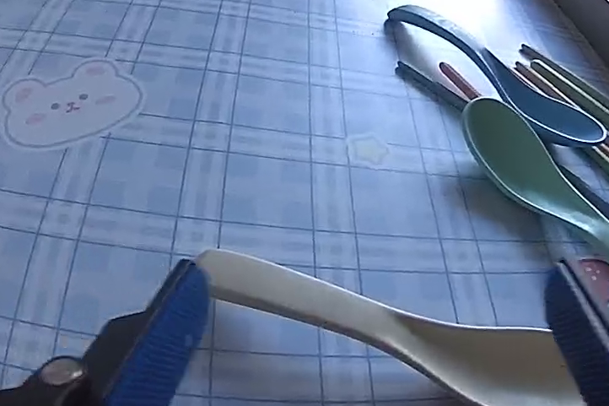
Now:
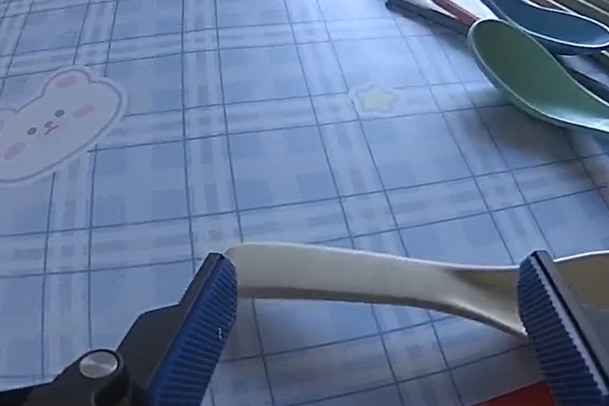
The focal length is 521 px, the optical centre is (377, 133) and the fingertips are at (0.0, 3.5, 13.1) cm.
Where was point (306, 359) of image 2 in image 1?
[248, 361]
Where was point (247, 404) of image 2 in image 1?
[186, 388]
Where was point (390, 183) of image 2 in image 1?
[362, 228]
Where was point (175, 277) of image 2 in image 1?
[153, 264]
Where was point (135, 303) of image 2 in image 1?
[112, 279]
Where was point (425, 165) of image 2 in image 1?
[399, 218]
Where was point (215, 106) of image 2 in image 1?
[223, 124]
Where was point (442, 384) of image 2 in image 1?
out of view
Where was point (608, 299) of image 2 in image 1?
[535, 371]
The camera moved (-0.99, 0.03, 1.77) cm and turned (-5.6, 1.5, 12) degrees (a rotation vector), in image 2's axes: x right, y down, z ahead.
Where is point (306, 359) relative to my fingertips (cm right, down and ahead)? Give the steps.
In image 1: (248, 361)
Lens distortion: too large to triangulate
Depth by eye ~ 13.7 cm
Right of the camera ~ -2.0 cm
Down from the camera ~ 6.4 cm
From the fingertips = (right, down, depth) - fingertips = (-2.0, 6.4, 13.7) - (0.0, 3.5, 13.1) = (-2.0, 2.9, 0.6) cm
Between the fingers? no
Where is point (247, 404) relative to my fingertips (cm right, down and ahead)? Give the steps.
In image 1: (186, 388)
Lens distortion: too large to triangulate
Depth by eye ~ 12.5 cm
Right of the camera ~ -3.6 cm
Down from the camera ~ 7.4 cm
From the fingertips = (right, down, depth) - fingertips = (-3.6, 7.4, 12.5) - (0.0, 3.5, 13.1) = (-3.6, 3.9, -0.6) cm
Between the fingers? no
